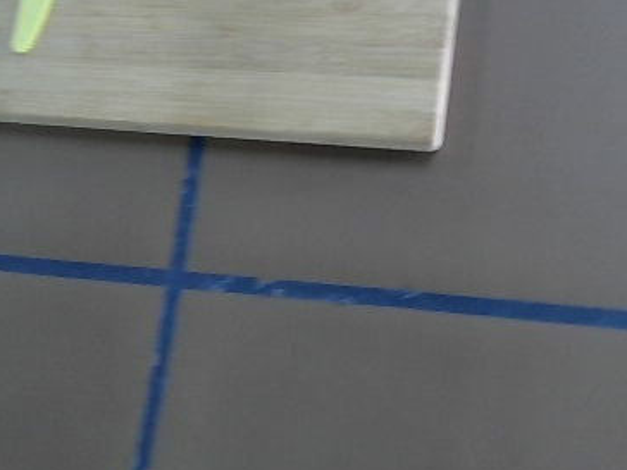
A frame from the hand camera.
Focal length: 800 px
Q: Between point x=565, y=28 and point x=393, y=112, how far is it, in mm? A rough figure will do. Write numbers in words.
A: one hundred nine millimetres
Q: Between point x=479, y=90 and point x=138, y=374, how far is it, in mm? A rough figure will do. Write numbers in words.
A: two hundred forty-six millimetres
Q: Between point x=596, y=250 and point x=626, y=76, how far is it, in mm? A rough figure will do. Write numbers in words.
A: ninety-seven millimetres
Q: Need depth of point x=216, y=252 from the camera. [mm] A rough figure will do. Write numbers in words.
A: four hundred fifty-seven millimetres
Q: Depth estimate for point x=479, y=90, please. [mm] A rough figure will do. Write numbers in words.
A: four hundred thirty-four millimetres
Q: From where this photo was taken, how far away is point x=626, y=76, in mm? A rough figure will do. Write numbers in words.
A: four hundred fifteen millimetres
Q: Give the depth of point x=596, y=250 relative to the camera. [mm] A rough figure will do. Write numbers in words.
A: four hundred five millimetres
